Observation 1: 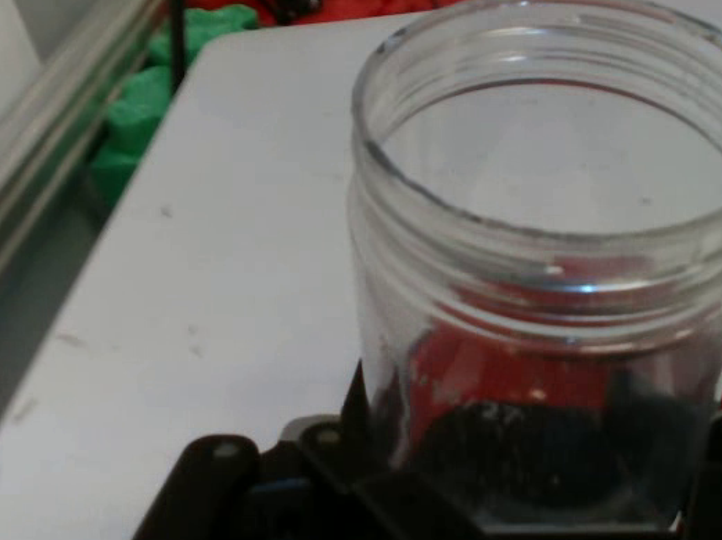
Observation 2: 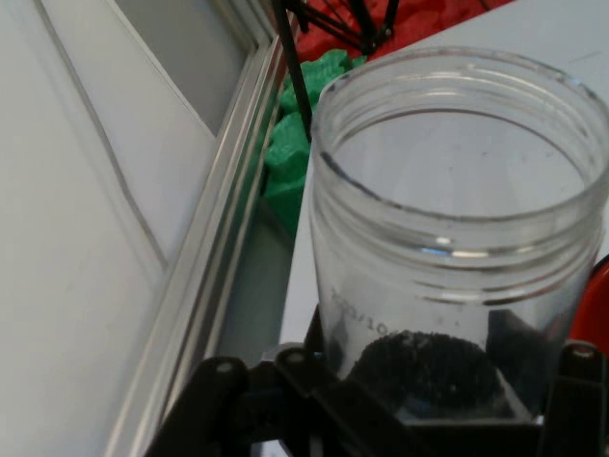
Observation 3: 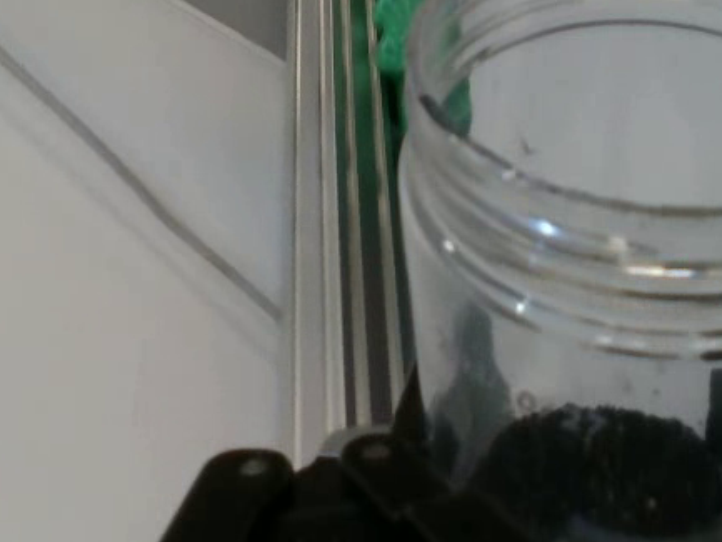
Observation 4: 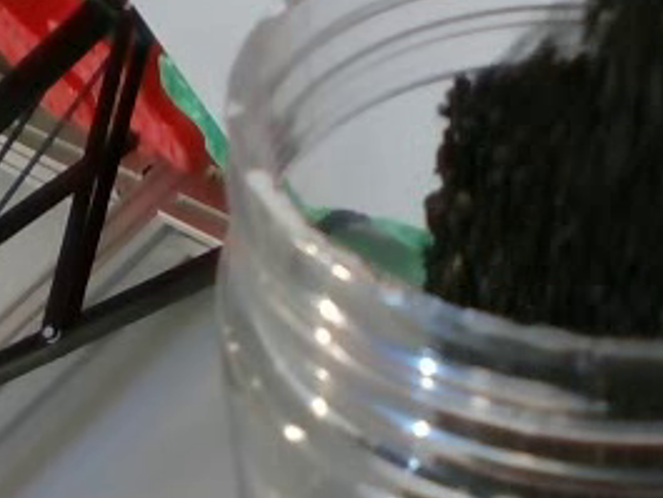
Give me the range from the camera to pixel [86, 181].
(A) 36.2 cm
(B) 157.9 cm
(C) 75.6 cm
(C) 75.6 cm
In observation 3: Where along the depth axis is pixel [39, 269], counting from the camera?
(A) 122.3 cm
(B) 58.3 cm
(B) 58.3 cm
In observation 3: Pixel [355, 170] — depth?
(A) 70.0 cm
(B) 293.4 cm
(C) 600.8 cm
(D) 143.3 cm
(A) 70.0 cm
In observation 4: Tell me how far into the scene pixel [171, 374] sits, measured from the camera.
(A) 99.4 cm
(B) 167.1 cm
(A) 99.4 cm
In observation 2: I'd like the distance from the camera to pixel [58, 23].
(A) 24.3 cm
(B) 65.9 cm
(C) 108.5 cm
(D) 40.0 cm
(B) 65.9 cm
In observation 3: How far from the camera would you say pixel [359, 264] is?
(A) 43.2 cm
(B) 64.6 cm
(B) 64.6 cm
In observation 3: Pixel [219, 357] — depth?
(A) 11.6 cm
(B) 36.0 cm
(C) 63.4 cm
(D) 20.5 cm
(C) 63.4 cm
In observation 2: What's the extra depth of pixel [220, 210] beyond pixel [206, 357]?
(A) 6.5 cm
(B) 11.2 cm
(B) 11.2 cm
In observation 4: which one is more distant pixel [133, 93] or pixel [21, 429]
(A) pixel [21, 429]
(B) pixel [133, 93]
(A) pixel [21, 429]
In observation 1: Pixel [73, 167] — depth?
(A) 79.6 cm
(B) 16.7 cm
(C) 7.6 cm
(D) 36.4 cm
(A) 79.6 cm
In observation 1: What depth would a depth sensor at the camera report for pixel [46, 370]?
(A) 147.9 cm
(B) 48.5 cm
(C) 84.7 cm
(B) 48.5 cm
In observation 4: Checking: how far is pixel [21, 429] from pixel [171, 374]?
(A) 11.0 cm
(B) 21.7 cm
(A) 11.0 cm
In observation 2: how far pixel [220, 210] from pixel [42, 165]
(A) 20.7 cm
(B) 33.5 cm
(A) 20.7 cm
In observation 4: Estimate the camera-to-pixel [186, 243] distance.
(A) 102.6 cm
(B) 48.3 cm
(A) 102.6 cm
